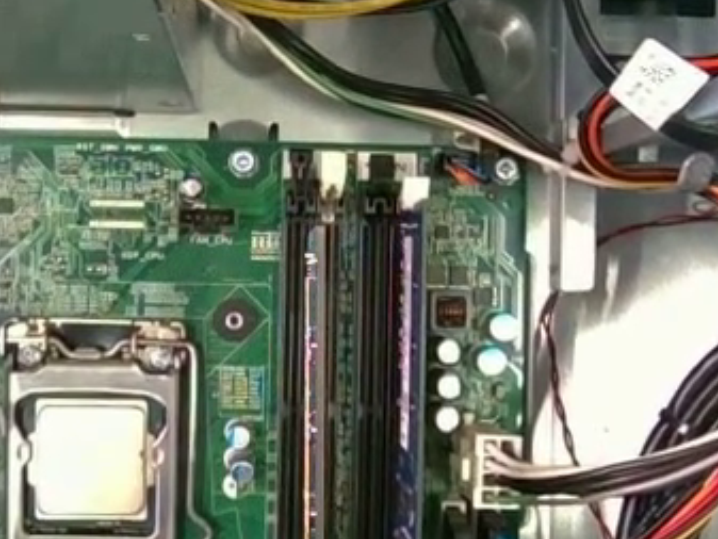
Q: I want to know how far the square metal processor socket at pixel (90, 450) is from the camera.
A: 0.227 m
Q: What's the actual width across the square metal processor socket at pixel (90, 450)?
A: 0.031 m
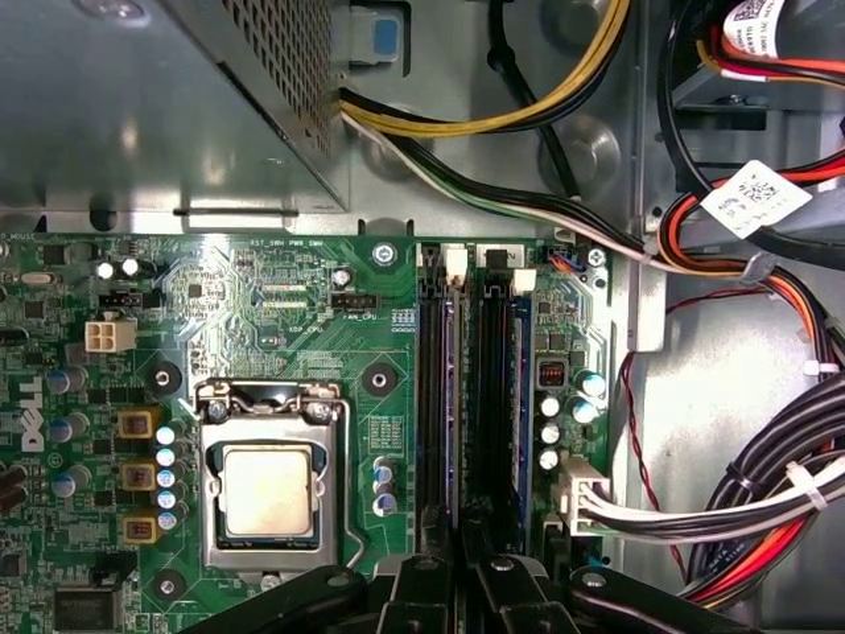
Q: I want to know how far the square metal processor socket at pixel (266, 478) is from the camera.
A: 0.178 m
